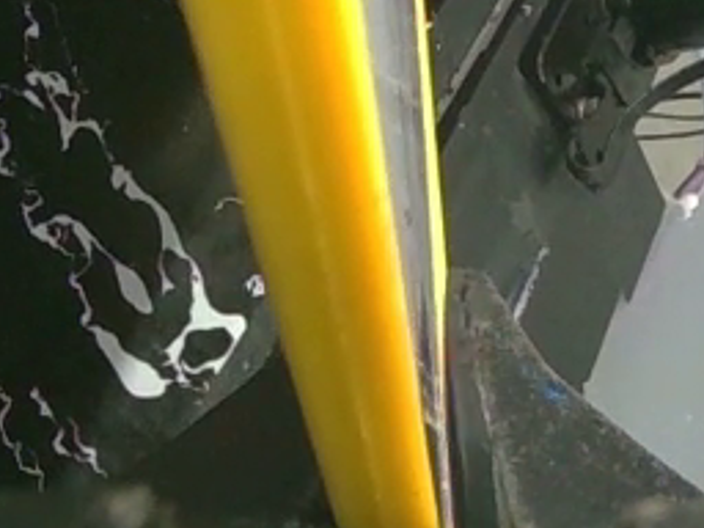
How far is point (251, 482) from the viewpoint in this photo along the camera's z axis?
0.277ft

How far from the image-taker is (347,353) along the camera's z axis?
0.07 meters

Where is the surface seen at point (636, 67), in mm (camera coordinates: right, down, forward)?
(122, -84, 498)

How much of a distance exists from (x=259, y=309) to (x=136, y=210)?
5.0 centimetres

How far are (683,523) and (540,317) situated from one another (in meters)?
0.41

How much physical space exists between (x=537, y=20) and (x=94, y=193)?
23.0 centimetres

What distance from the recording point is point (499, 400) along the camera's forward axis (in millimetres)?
100

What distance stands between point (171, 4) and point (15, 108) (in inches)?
2.28

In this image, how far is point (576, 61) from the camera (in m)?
0.47

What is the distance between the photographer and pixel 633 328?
500 millimetres

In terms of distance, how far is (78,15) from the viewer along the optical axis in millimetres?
287

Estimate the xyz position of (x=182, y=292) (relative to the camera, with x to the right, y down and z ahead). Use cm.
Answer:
(-4.2, 0.7, 30.8)

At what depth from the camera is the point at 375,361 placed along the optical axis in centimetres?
7.0

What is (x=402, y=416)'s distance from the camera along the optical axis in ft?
0.24

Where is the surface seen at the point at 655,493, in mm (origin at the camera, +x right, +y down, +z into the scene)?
(21, 15, 81)

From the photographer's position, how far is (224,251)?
319 mm
